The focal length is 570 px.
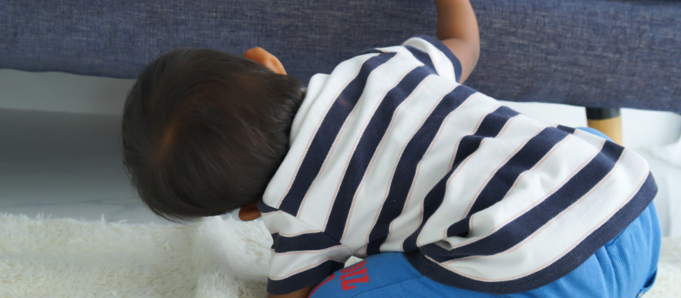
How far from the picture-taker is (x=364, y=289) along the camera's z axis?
1.81 ft

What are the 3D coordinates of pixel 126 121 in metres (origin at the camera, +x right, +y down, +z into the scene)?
(-0.22, -0.03, 0.58)

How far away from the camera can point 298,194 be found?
21.6 inches

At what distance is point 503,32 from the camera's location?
36.4 inches

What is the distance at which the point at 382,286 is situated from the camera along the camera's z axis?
0.55m

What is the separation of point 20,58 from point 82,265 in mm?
332

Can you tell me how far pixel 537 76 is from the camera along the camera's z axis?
0.96m

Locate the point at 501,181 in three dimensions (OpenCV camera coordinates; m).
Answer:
(0.14, 0.03, 0.50)

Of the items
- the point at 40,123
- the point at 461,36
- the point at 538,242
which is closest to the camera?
the point at 538,242

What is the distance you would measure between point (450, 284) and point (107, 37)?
2.01ft

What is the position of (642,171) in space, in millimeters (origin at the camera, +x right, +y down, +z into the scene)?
(266, 20, 526)

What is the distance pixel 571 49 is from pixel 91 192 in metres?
0.87

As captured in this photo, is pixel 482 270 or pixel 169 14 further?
pixel 169 14

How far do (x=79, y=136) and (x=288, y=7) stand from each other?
2.76 ft

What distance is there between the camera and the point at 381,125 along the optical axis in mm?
558

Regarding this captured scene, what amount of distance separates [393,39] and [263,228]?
360 mm

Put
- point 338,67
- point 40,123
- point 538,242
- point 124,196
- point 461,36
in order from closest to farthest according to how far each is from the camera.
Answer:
point 538,242, point 338,67, point 461,36, point 124,196, point 40,123

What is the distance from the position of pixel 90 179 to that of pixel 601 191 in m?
0.94

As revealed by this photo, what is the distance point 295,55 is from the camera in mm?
889

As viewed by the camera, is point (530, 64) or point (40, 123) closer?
point (530, 64)

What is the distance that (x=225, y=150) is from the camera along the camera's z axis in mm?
531

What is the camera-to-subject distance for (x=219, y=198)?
0.56m
